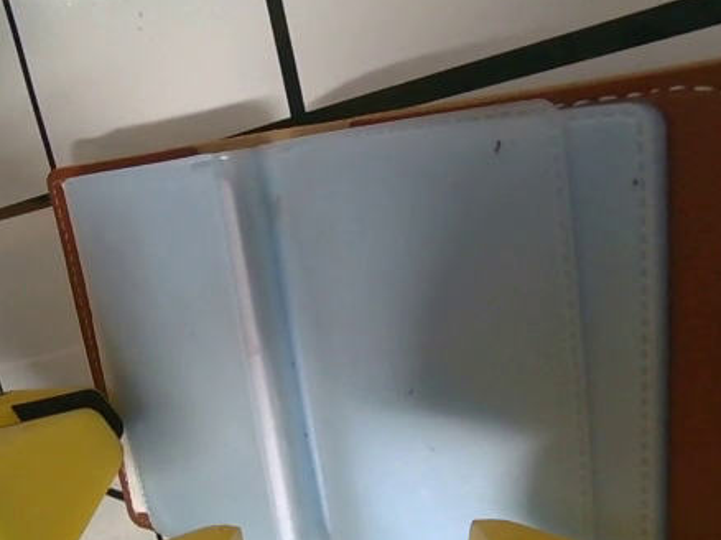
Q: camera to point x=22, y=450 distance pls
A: approx. 13.2 centimetres
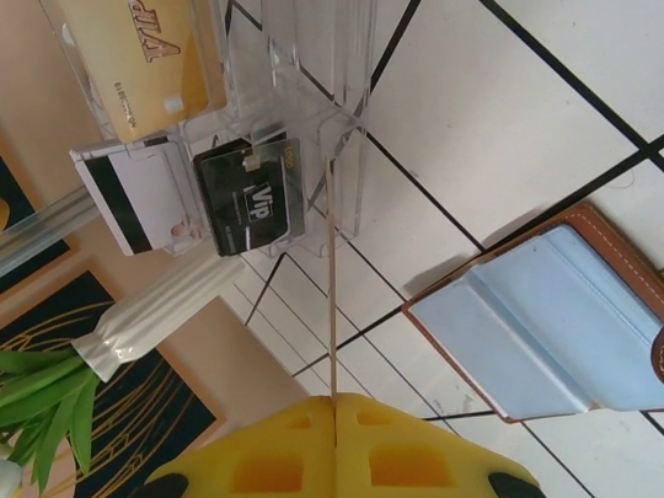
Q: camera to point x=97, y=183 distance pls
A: approx. 26.7 centimetres
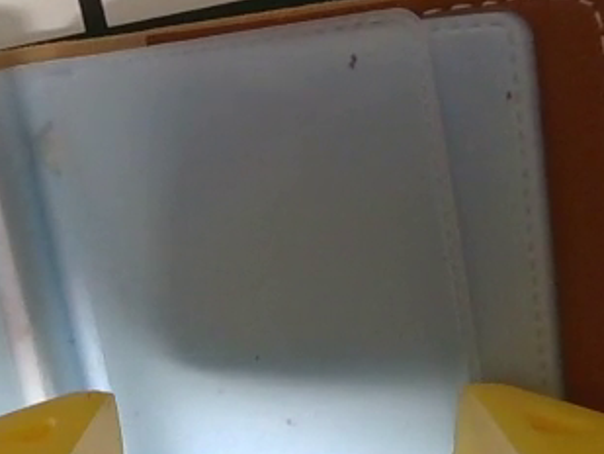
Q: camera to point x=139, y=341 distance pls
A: approx. 10.7 centimetres
